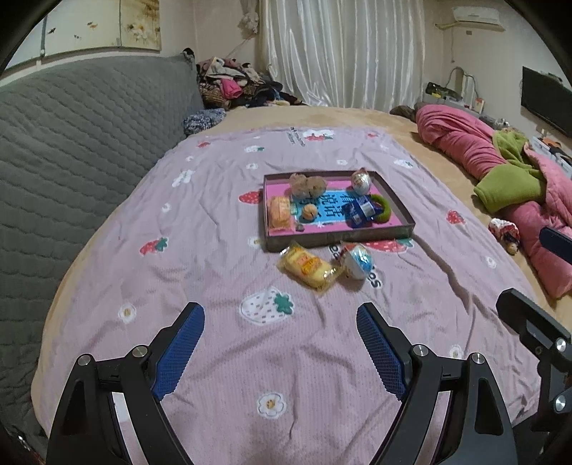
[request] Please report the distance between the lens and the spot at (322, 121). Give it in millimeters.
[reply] I'd say 1073 mm.
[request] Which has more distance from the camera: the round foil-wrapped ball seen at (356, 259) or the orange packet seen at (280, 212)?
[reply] That would be the orange packet.
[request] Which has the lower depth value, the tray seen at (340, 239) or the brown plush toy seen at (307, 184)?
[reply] The tray is nearer.
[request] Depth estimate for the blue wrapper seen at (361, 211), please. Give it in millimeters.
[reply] Looks like 420 mm.
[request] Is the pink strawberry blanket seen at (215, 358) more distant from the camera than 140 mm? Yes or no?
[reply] Yes
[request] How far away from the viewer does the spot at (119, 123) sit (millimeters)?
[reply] I'd say 557 mm.
